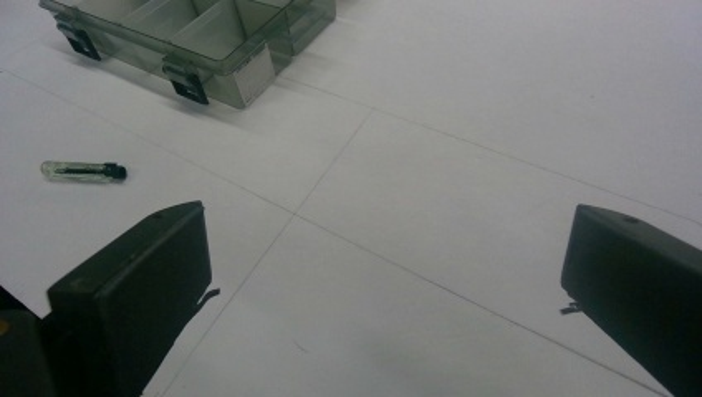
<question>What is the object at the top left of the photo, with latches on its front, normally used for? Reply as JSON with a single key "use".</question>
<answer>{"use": "storing and sorting small items"}</answer>
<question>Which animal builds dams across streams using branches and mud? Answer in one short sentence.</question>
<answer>Beavers build dams across streams.</answer>
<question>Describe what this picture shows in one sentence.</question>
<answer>Two dark gripper fingers reach over a white surface marked with thin lines, with a divided plastic case and a small capped vial lying further back.</answer>
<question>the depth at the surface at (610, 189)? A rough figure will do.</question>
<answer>198mm.</answer>
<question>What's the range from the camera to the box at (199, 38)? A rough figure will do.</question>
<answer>245mm.</answer>
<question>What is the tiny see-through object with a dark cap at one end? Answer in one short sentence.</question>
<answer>It is a small clear tube or vial.</answer>
